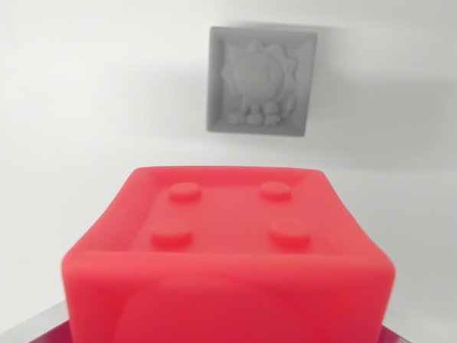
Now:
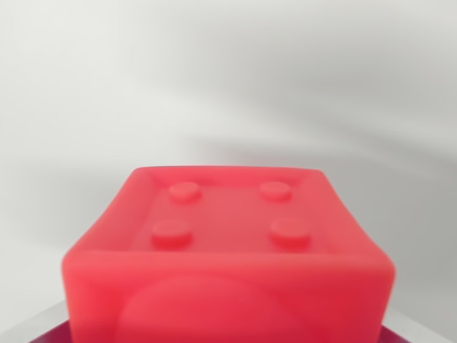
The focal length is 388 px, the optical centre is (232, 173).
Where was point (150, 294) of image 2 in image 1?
moved
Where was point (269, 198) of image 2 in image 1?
moved
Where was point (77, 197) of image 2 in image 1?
out of view
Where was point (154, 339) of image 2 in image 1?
moved
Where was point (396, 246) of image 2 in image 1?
out of view
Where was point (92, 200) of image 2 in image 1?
out of view
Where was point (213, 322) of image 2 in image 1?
moved
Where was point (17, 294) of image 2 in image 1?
out of view
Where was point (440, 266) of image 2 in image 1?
out of view
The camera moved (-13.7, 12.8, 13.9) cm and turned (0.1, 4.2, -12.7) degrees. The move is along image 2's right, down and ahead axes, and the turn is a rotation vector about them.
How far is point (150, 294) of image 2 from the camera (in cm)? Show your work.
Same point in image 1: it moved, so can't triangulate
Depth: about 6.9 cm
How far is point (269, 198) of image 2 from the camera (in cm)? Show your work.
Same point in image 1: it moved, so can't triangulate
Depth: about 9.2 cm
